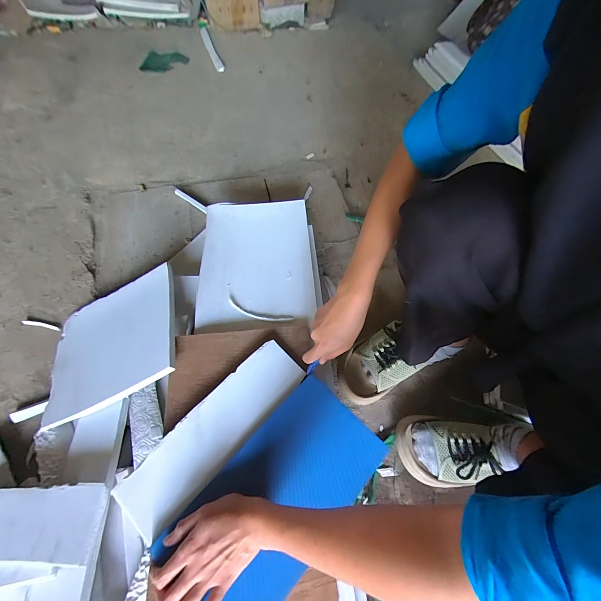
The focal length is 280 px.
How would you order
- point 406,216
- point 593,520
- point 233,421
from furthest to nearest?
point 233,421 > point 406,216 > point 593,520

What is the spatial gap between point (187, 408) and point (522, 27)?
531 mm

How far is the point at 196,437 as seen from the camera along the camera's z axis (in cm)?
38.5

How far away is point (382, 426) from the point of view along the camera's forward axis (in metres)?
0.495

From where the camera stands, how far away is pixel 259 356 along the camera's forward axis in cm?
43.8

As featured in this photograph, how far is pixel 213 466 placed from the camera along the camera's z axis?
37.1cm

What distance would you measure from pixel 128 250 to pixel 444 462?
755mm

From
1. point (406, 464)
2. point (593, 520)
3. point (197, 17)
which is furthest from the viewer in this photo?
point (197, 17)

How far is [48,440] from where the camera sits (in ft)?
1.434

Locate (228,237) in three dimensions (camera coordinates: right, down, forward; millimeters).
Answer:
(-150, -132, 579)

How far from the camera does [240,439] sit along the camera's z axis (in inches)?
15.31

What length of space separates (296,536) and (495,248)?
307 mm

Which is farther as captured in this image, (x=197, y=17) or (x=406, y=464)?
(x=197, y=17)

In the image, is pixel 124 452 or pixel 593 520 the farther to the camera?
pixel 124 452

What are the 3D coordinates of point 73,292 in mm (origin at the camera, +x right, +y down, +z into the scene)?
(-473, -17, 578)

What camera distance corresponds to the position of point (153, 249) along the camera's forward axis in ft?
2.120

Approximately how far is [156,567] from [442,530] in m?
0.319

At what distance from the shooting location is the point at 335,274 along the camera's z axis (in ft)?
2.107

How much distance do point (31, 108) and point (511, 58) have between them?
1.223 metres

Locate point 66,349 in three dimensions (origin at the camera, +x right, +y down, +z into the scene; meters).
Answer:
(-0.436, 0.090, 0.515)

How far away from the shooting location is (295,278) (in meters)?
0.543

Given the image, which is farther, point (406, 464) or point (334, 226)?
point (334, 226)

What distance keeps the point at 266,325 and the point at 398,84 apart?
122.5cm
